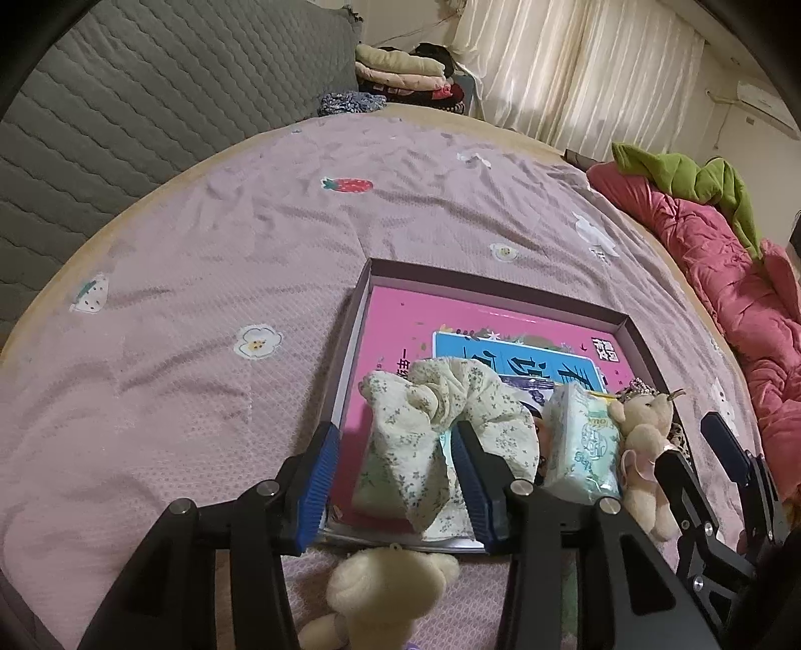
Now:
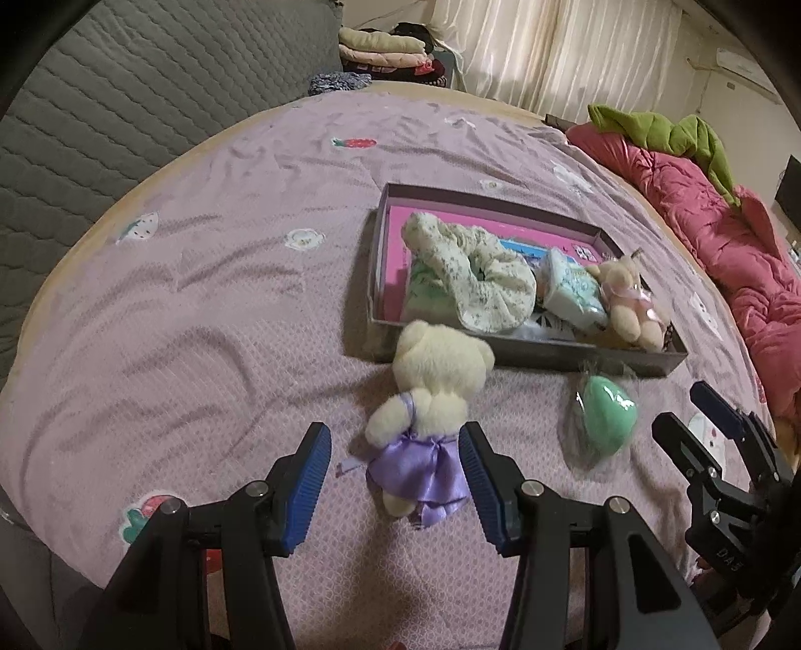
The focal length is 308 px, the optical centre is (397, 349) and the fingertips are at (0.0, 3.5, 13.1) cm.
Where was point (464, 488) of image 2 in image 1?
out of view
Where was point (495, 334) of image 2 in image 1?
[467, 542]
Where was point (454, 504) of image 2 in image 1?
out of view
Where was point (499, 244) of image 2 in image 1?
[499, 391]
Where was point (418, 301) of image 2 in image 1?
[372, 492]
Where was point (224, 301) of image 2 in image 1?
[162, 422]
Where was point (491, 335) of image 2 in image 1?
[460, 548]
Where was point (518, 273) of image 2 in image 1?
[518, 444]
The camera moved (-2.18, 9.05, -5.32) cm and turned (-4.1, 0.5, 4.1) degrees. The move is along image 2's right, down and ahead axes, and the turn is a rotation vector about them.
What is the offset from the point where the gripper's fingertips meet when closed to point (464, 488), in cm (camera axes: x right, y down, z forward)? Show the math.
In image 1: out of view, so can't triangulate
Depth by eye ≈ 14.4 cm
Right of the camera ≈ 3.4 cm
Down from the camera ≈ 7.2 cm
Offset = (right, down, depth) − fingertips = (3.4, 7.2, 14.4) − (0.0, 3.5, 13.1) = (3.4, 3.7, 1.3) cm
Would the fingertips close on that exact spot? no
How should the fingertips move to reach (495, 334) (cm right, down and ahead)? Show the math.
In image 1: (467, 542)
Lens distortion: too large to triangulate
Depth by eye ≈ 17.9 cm
Right of the camera ≈ 6.0 cm
Down from the camera ≈ -0.9 cm
Offset = (right, down, depth) − fingertips = (6.0, -0.9, 17.9) − (0.0, 3.5, 13.1) = (6.0, -4.4, 4.8) cm
Would the fingertips close on that exact spot? no
